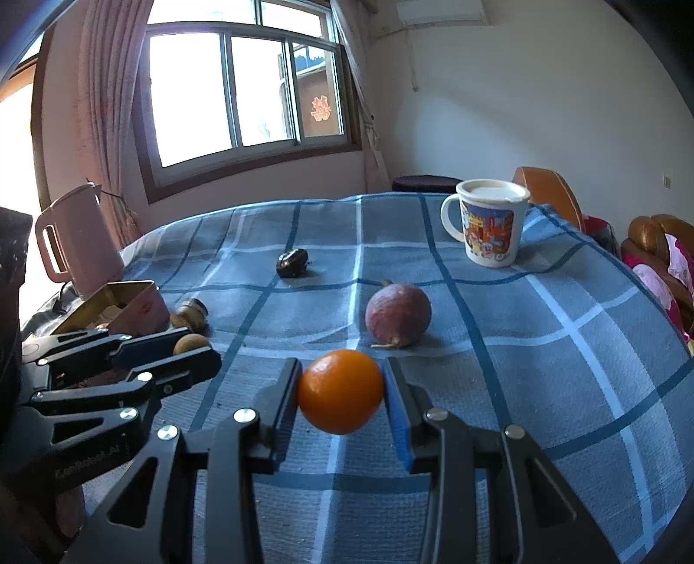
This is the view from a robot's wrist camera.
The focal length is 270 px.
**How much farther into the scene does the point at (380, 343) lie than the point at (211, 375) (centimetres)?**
about 6.4 cm

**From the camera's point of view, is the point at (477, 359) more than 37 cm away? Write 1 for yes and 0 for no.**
0

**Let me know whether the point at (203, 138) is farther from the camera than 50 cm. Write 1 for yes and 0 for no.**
1

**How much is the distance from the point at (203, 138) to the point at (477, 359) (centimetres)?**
about 163.0 cm

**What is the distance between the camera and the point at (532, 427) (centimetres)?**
about 11.9 cm

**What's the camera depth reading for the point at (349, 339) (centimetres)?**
about 21.6 cm

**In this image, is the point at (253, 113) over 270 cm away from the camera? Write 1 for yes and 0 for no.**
0

